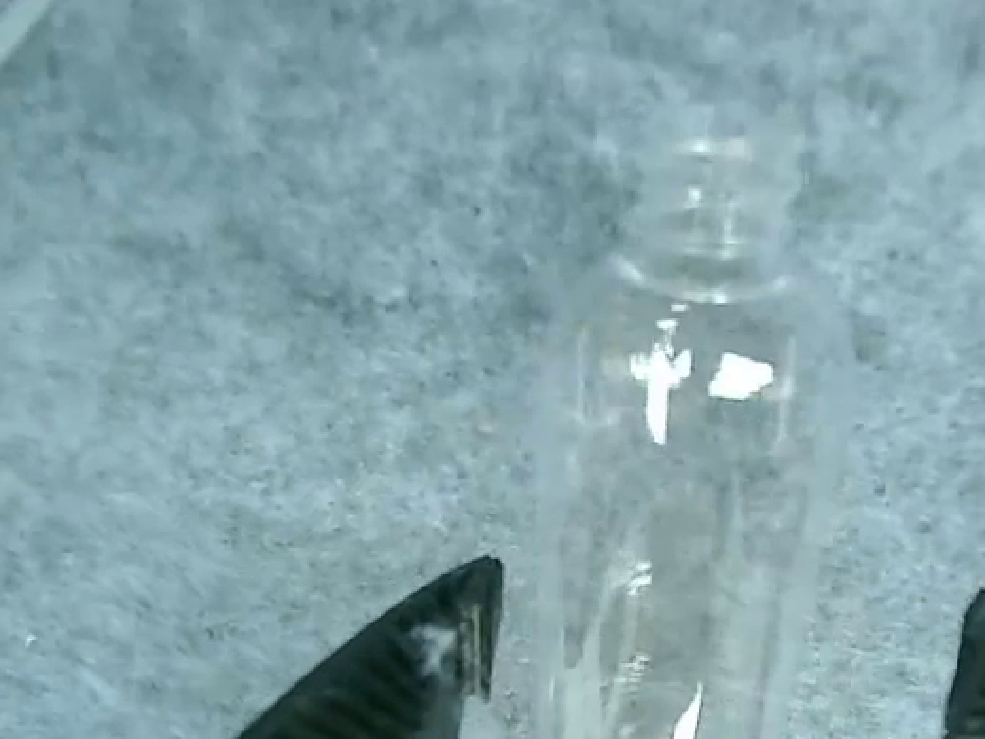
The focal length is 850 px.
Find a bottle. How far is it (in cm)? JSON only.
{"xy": [690, 412], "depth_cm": 13.7}
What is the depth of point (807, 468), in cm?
14.0
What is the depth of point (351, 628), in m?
0.173
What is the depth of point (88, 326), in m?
0.143
